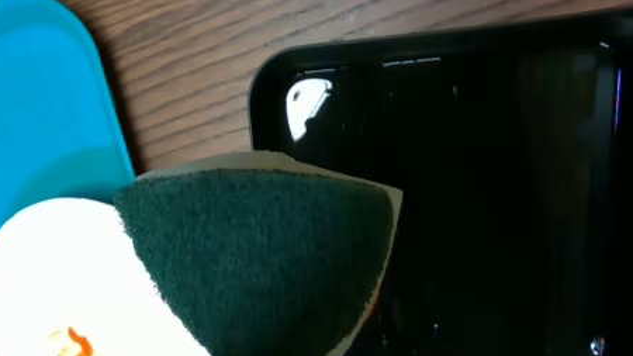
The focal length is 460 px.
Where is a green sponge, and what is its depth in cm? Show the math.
Location: (263, 241)
Edge pixels: (155, 282), (377, 282)
Apparent span = 377 - 155 = 222 px
True span ~ 3.7 cm
Distance = focal length * true span / apparent span = 460 * 3.7 / 222 = 7.7 cm
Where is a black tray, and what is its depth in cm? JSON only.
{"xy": [519, 120], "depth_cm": 23.3}
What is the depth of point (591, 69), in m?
0.22
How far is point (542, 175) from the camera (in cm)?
23.7
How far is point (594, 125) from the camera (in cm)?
22.6
